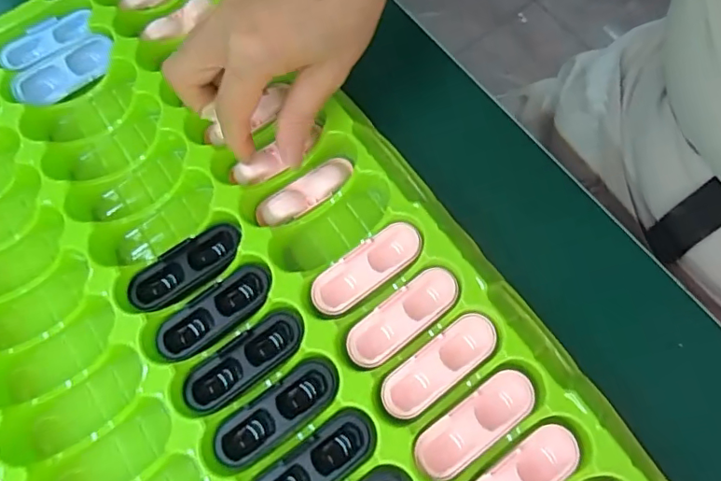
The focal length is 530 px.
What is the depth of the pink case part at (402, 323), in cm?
27.5
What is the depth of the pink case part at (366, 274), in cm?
28.7
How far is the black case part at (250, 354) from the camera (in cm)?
27.3
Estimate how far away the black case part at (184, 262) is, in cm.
29.1
